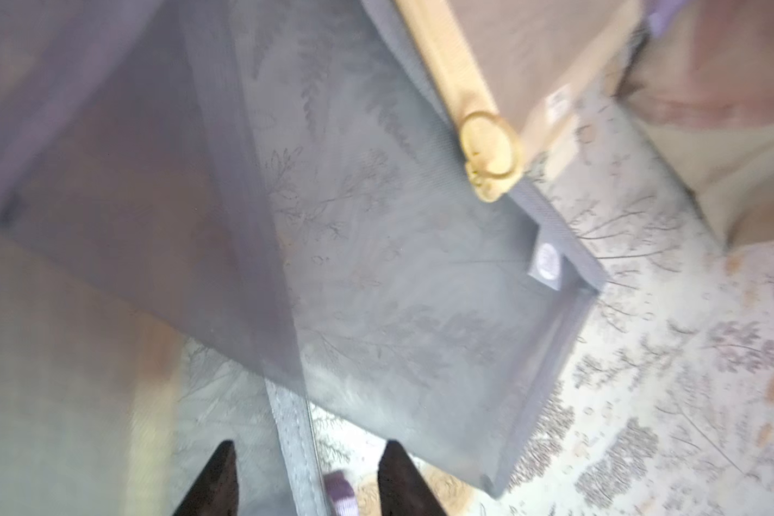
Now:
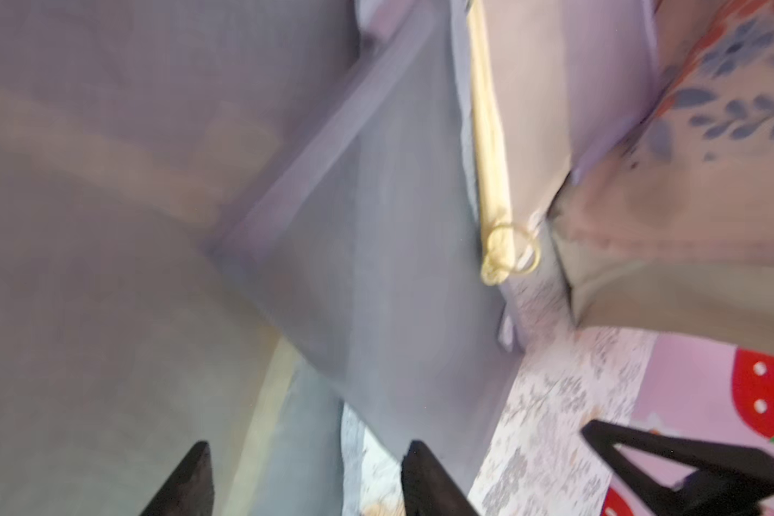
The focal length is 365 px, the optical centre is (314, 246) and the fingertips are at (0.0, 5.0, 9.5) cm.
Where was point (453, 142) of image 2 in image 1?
[357, 17]
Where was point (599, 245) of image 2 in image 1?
[714, 117]
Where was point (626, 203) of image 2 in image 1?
[758, 39]
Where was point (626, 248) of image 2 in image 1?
[763, 109]
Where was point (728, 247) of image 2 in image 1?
out of view
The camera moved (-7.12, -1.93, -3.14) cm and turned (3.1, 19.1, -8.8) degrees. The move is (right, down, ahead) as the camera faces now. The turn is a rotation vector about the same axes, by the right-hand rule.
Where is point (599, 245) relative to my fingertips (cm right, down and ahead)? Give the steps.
Match in image 1: (714, 117)
Lens distortion: small
Without the rotation = (714, 117) rotated by (-3.1, -19.1, 8.8) degrees = (519, 205)
Parallax in x = 519 − 599 = -80 px
Pixels from centre = 519 − 314 = 205 px
Depth = (focal length × move right − pixels from centre × move ahead) ÷ parallax = (365 × (-7.12) − 205 × (-3.14)) ÷ (-80) = (-2598.8 − (-643.7)) ÷ (-80) = -1955.1 ÷ (-80) = 24.4 cm
Right of the camera = (x − centre x) × depth ÷ focal length = (599 − 314) × 24.4 ÷ 365 = 19.1 cm
Down from the camera = (y − centre y) × depth ÷ focal length = (245 − 246) × 24.4 ÷ 365 = -0.1 cm
Offset = (right, down, depth) − fingertips = (19.1, -0.1, 24.4) − (0.0, 5.0, 9.5) = (19.1, -5.1, 14.9) cm
Between the fingers? no
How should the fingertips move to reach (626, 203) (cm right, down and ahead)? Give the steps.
Match in image 1: (758, 39)
Lens distortion: small
Without the rotation = (758, 39) rotated by (-3.1, -19.1, 8.8) degrees = (548, 156)
Parallax in x = 548 − 626 = -78 px
Pixels from centre = 548 − 314 = 234 px
Depth = (focal length × move right − pixels from centre × move ahead) ÷ parallax = (365 × (-7.12) − 234 × (-3.14)) ÷ (-78) = (-2598.8 − (-734.76)) ÷ (-78) = -1864.04 ÷ (-78) = 23.9 cm
Right of the camera = (x − centre x) × depth ÷ focal length = (626 − 314) × 23.9 ÷ 365 = 20.4 cm
Down from the camera = (y − centre y) × depth ÷ focal length = (203 − 246) × 23.9 ÷ 365 = -2.8 cm
Offset = (right, down, depth) − fingertips = (20.4, -2.8, 23.9) − (0.0, 5.0, 9.5) = (20.4, -7.8, 14.4) cm
Between the fingers? no
